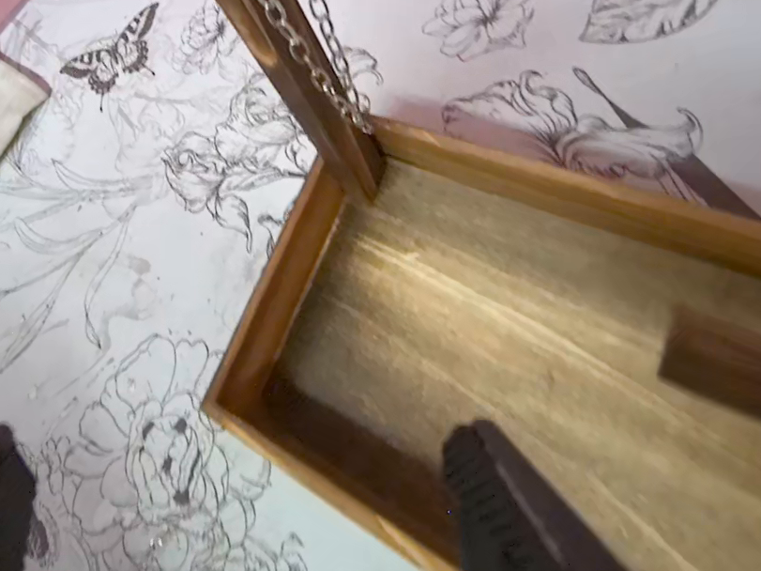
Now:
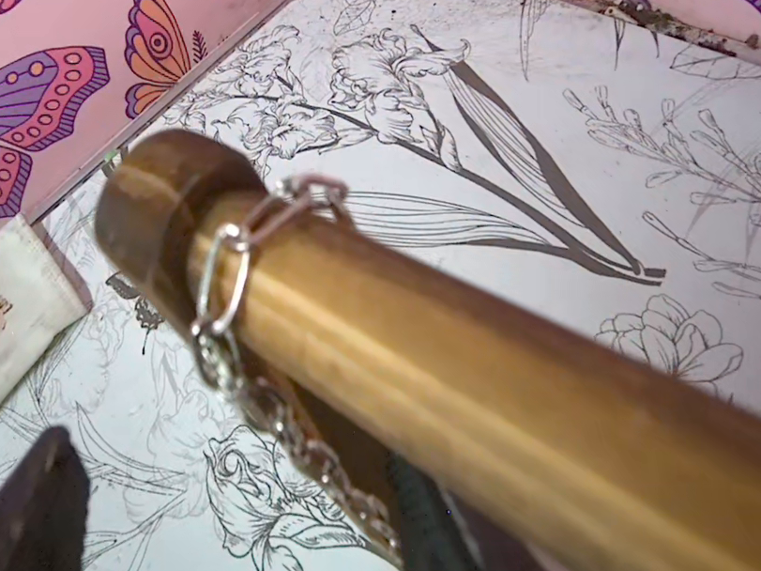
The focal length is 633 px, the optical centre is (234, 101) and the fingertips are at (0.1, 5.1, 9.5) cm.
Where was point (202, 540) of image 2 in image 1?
[168, 211]
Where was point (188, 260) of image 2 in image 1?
out of view
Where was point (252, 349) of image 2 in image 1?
out of view
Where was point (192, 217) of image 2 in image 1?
out of view
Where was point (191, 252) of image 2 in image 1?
out of view
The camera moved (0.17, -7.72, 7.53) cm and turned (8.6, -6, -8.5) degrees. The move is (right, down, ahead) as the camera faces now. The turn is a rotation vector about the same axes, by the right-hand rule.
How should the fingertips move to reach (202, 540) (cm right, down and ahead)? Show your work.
In image 1: (168, 211)
Lens distortion: small, but non-square pixels can throw off triangulation
Depth by eye ≈ 29.7 cm
Right of the camera ≈ -1.5 cm
Down from the camera ≈ 19.2 cm
Offset = (right, down, depth) − fingertips = (-1.5, 19.2, 29.7) − (0.1, 5.1, 9.5) = (-1.6, 14.1, 20.2) cm
Is that point where the fingertips would close? no
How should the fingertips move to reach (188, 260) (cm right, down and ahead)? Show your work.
In image 1: out of view, so can't triangulate
Depth by eye ≈ 8.0 cm
Right of the camera = (x − centre x) × depth / focal length = (188 − 234) × 8.0 / 633 = -0.6 cm
Down from the camera = (y − centre y) × depth / focal length = (260 − 101) × 8.0 / 633 = 2.0 cm
Offset = (right, down, depth) − fingertips = (-0.6, 2.0, 8.0) − (0.1, 5.1, 9.5) = (-0.7, -3.1, -1.5) cm
Is that point where the fingertips would close? no
